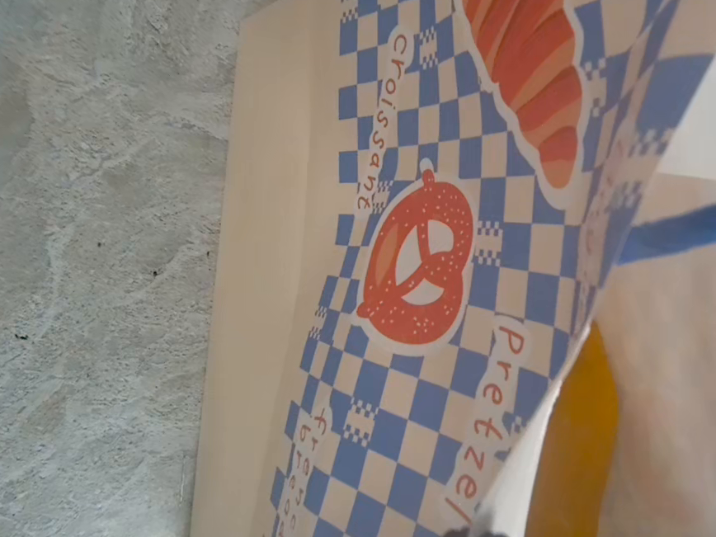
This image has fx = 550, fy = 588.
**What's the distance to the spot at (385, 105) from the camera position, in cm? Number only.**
16.8

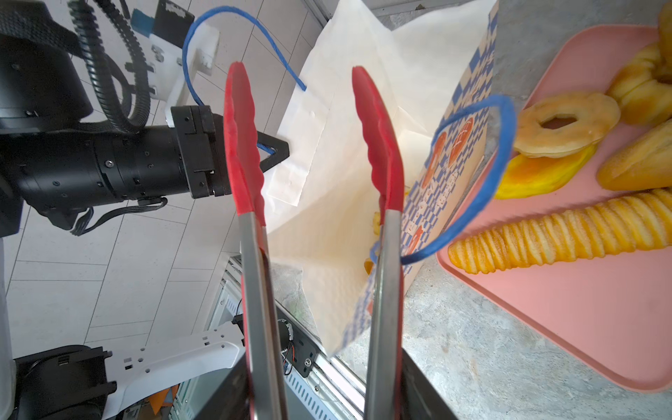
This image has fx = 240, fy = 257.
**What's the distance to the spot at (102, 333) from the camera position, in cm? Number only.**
59.2

